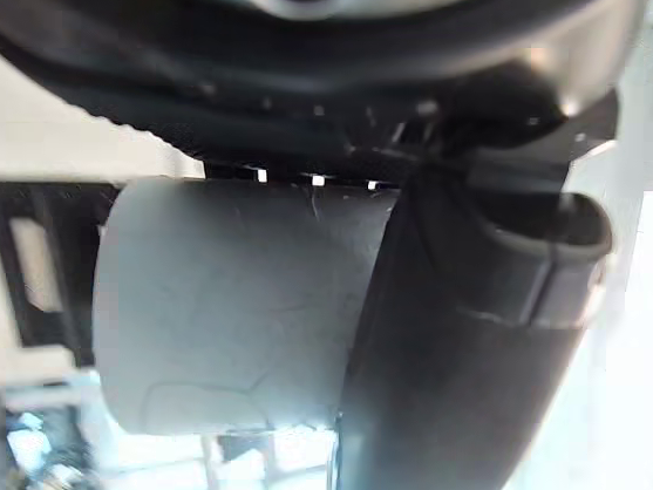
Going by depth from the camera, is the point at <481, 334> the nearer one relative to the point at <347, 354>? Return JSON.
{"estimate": true}
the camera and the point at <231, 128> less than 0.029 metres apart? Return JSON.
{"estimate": false}
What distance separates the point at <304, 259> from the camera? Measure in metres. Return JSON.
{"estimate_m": 0.091}
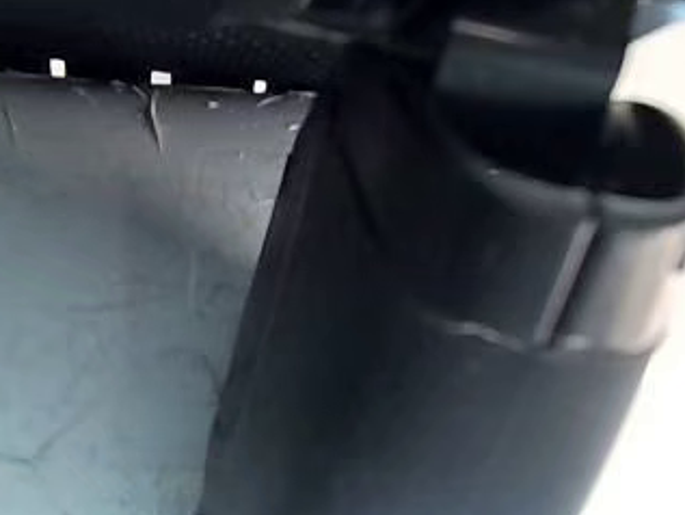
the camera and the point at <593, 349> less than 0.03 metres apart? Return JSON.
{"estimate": false}
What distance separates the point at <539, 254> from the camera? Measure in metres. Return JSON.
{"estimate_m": 0.059}
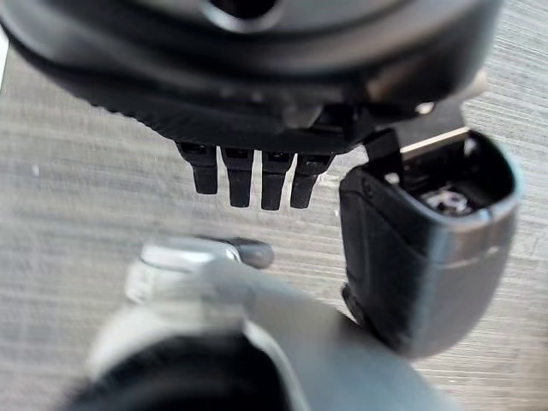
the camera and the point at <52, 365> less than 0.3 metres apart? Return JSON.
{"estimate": false}
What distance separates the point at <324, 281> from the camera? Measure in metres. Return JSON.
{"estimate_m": 0.614}
